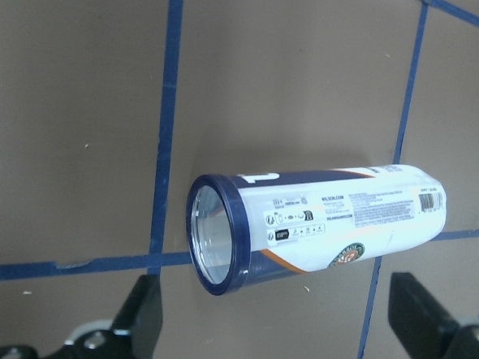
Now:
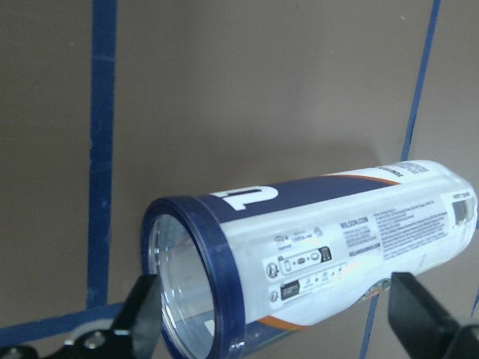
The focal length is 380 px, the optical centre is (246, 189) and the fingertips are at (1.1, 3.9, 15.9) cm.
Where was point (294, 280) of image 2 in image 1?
[284, 228]
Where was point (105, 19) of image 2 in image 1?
[171, 62]
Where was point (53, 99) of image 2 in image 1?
[137, 111]
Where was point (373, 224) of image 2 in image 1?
[347, 201]
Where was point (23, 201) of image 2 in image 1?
[116, 175]
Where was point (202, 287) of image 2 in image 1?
[225, 241]
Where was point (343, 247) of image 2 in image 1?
[322, 213]
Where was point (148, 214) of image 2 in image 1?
[192, 189]
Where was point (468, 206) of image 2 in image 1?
[433, 199]
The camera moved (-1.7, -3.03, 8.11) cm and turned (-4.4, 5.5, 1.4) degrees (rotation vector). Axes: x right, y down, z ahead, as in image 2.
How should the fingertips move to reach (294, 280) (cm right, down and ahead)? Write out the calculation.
Match in image 1: (284, 228)
Lens distortion: small
With the camera's turn undone = (284, 228) rotated by (4.4, -5.5, -1.4) degrees = (248, 198)
Disparity in y = 198 - 280 = -82 px
Pixels from centre = 198 - 189 = 9 px
Depth = (focal length × move down - pixels from centre × move ahead) / disparity = (380 × (-3.03) - 9 × 8.11) / (-82) = (-1151.4 - 72.99) / (-82) = -1224.39 / (-82) = 14.9 cm
Right of the camera = (x - centre x) × depth / focal length = (294 - 246) × 14.9 / 380 = 1.9 cm
Down from the camera = (y - centre y) × depth / focal length = (280 - 189) × 14.9 / 380 = 3.6 cm
From the fingertips = (right, down, depth) - fingertips = (1.9, 3.6, 14.9) - (1.1, 3.9, 15.9) = (0.8, -0.3, -1.0) cm
Is that point where the fingertips would close? yes
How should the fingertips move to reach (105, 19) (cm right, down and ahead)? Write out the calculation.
Match in image 1: (171, 62)
Lens distortion: small
With the camera's turn undone = (171, 62) rotated by (4.4, -5.5, -1.4) degrees = (126, 27)
Disparity in x = 126 - 105 = 21 px
Pixels from centre = 126 - 246 = -120 px
Depth = (focal length × move right - pixels from centre × move ahead) / disparity = (380 × (-1.7) - (-120) × 8.11) / 21 = (-646 - (-973.2)) / 21 = 327.2 / 21 = 15.6 cm
Right of the camera = (x - centre x) × depth / focal length = (105 - 246) × 15.6 / 380 = -5.8 cm
Down from the camera = (y - centre y) × depth / focal length = (19 - 189) × 15.6 / 380 = -7.0 cm
From the fingertips = (right, down, depth) - fingertips = (-5.8, -7.0, 15.6) - (1.1, 3.9, 15.9) = (-6.9, -10.9, -0.3) cm
Is that point where the fingertips would close? no
